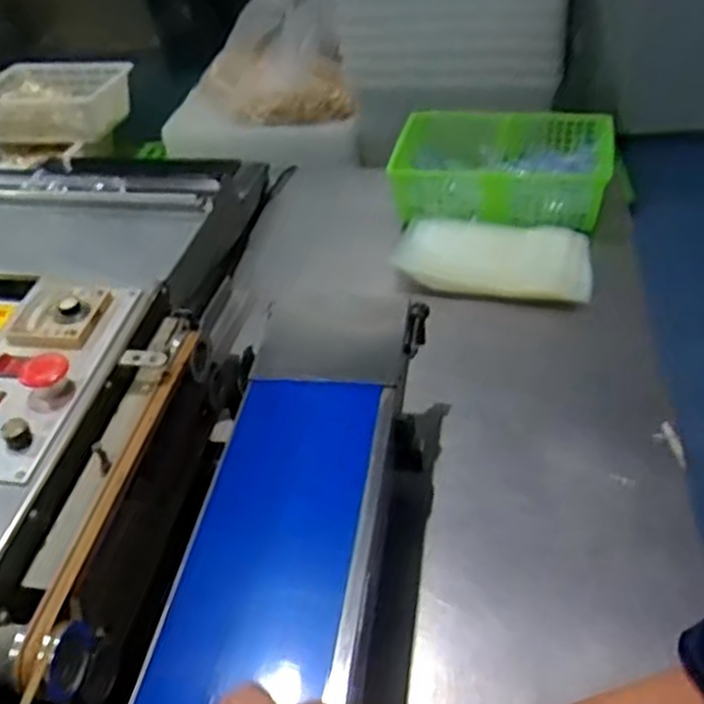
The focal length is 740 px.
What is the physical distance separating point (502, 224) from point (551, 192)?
0.295 feet

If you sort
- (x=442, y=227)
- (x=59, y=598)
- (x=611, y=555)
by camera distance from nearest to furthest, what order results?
(x=59, y=598), (x=611, y=555), (x=442, y=227)

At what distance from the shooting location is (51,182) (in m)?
1.203

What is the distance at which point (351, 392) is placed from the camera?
743 mm

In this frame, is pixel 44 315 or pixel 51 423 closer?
pixel 51 423

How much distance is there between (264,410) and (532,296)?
0.475 m

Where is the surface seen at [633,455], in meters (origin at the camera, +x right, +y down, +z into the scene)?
(0.315, 0.116, 0.831)

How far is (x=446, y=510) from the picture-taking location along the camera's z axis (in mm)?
780

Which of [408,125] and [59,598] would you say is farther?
[408,125]

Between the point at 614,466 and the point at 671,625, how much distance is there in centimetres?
18.0

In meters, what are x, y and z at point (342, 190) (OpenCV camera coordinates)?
(-0.016, -0.278, 1.281)

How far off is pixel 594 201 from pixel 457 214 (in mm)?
211

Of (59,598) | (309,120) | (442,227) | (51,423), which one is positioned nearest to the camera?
(59,598)

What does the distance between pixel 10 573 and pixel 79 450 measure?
0.103m

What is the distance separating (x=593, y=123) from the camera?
122.8cm

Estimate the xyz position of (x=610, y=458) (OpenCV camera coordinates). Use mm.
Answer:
(288, 119, 828)

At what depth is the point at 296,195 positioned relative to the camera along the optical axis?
1304 millimetres

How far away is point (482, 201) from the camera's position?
1.161 m

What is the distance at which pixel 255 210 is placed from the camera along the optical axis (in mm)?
1311

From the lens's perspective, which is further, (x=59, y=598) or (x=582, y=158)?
(x=582, y=158)

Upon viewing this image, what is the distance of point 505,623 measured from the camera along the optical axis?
0.708 meters

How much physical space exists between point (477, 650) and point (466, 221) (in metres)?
0.702

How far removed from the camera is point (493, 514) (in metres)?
0.781
